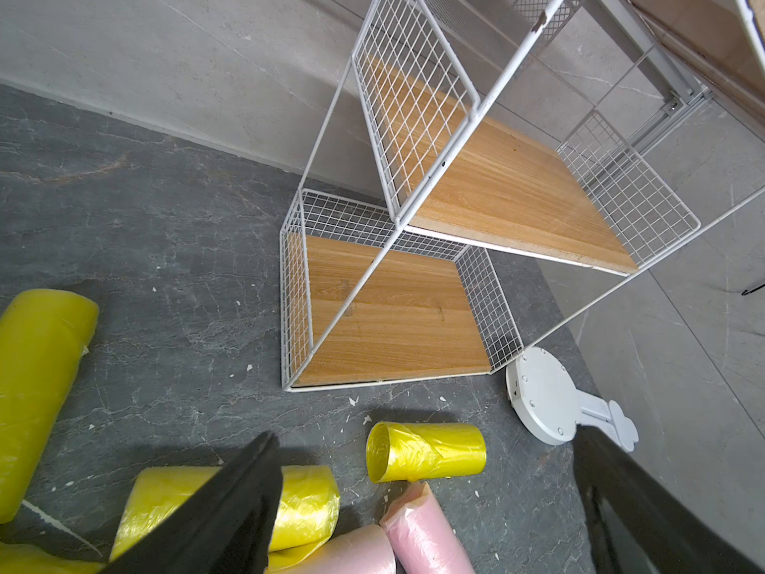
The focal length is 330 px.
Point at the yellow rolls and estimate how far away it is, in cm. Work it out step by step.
Position in the image: (426, 451)
Endpoints: (366, 452), (486, 452)
Size in pixels = 486 - 366 = 120 px
Actual size ≈ 13.2 cm
Distance = focal length × actual size / size in pixels = 330 × 13.2 / 120 = 36.3 cm
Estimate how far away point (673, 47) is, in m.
0.321
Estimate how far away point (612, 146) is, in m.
0.716
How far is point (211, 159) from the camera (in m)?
0.446
